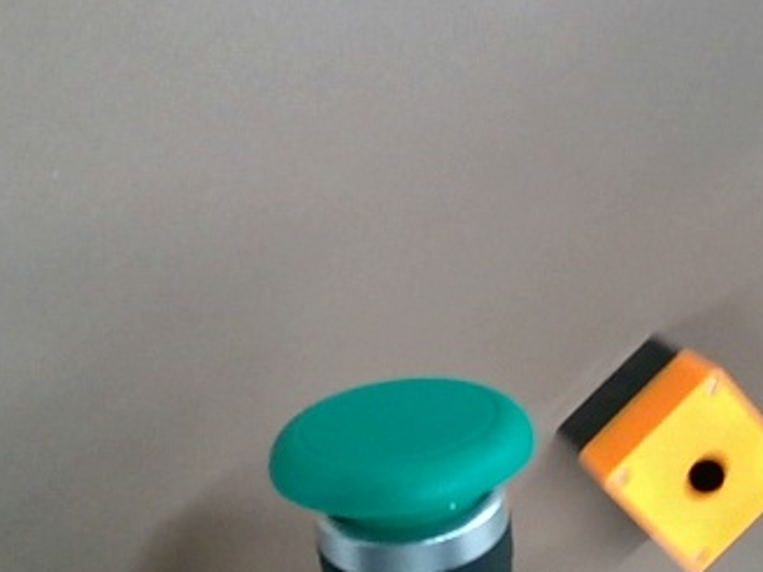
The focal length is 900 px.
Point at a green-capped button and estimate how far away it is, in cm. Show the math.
Pixel: (394, 459)
Edge pixels: (271, 460), (529, 460)
Apparent size = 529 - 271 = 258 px
True size ≈ 3.8 cm
Distance = focal length * true size / apparent size = 900 * 3.8 / 258 = 13.3 cm
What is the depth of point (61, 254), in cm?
37.3
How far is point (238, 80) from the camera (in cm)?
37.3
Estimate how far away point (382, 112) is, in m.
0.393
